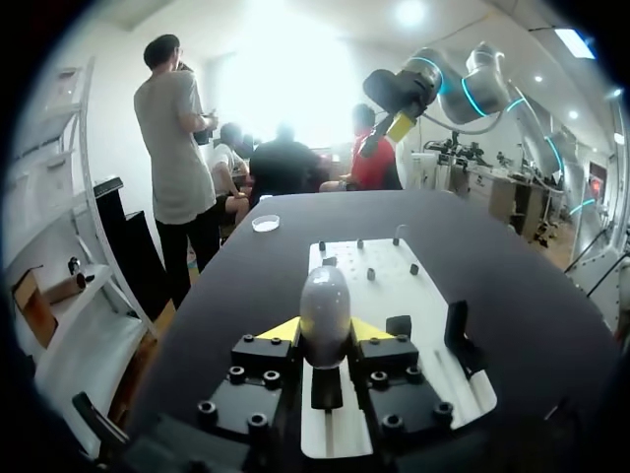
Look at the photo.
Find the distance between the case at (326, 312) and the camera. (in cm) About 8.3 cm from the camera.
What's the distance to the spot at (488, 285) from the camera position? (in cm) 21.6 cm or so.
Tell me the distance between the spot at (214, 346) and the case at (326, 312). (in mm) About 166 mm.
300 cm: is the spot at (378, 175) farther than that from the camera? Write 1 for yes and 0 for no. 0
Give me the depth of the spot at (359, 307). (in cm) About 21.0 cm.
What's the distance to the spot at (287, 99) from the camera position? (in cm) Around 228.3 cm.
